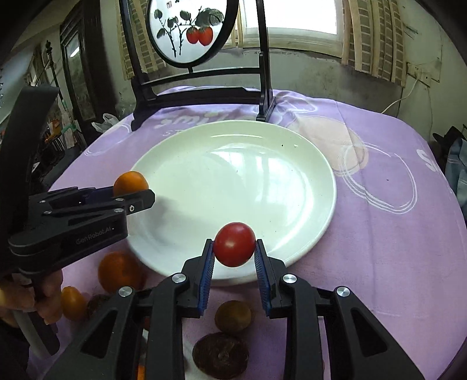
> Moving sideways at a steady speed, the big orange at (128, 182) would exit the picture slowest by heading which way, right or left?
right
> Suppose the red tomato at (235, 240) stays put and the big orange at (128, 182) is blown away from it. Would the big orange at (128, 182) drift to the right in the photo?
no
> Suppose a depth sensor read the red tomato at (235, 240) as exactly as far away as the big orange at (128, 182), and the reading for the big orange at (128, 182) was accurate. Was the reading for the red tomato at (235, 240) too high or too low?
too high
